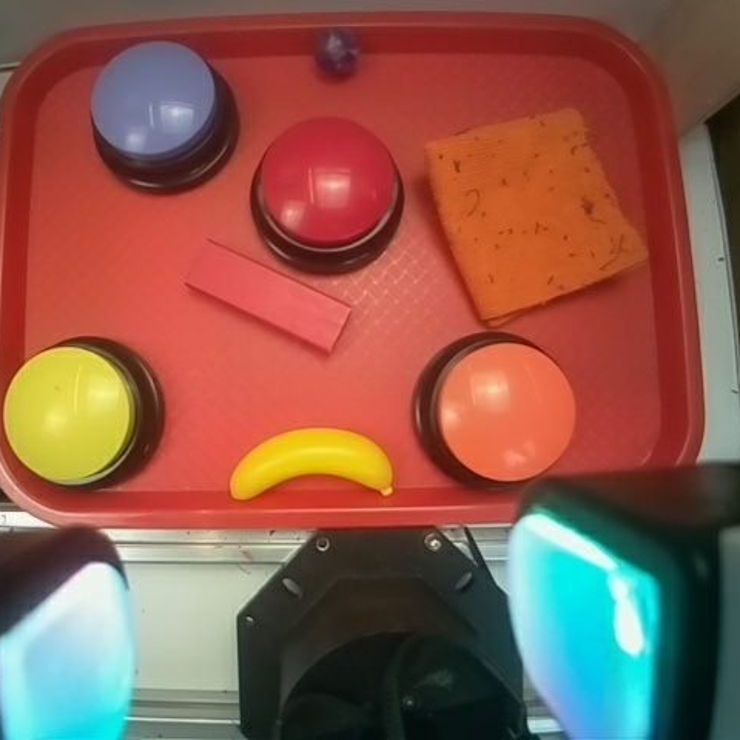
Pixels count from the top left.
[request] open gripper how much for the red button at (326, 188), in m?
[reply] About 0.074 metres across.
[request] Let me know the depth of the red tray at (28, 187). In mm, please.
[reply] Close to 303 millimetres.
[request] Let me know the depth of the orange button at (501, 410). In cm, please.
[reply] 26.4 centimetres from the camera.
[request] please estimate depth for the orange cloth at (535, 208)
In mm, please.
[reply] It's about 286 millimetres away.
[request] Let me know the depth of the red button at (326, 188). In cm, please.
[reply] The depth is 27.0 centimetres.
